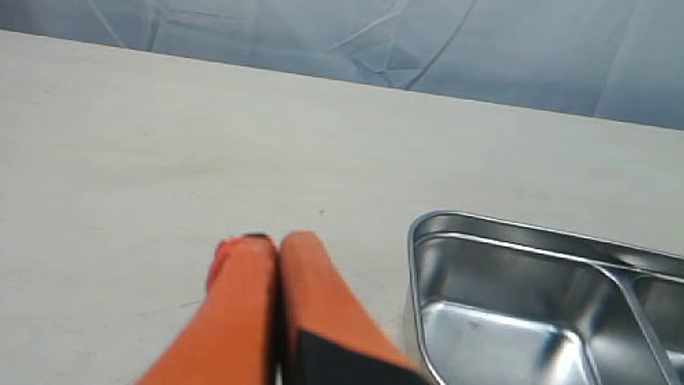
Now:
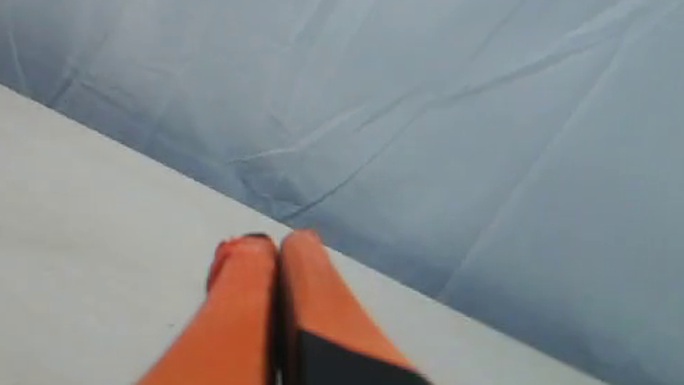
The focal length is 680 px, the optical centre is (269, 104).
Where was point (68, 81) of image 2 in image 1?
[155, 22]
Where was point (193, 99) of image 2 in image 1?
out of view
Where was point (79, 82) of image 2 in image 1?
[166, 20]
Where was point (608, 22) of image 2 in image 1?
out of view
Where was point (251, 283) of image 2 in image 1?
on the gripper
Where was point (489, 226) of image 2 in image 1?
[630, 25]
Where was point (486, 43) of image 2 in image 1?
out of view
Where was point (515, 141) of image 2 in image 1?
out of view
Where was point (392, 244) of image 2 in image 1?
[527, 77]
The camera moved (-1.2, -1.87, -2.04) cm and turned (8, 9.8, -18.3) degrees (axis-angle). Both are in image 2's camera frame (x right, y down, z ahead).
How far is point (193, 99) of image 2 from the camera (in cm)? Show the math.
Match in image 1: out of view, so can't triangulate
Depth by eye ≈ 73.8 cm
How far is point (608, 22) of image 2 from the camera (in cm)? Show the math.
Match in image 1: out of view, so can't triangulate
Depth by eye ≈ 70.5 cm
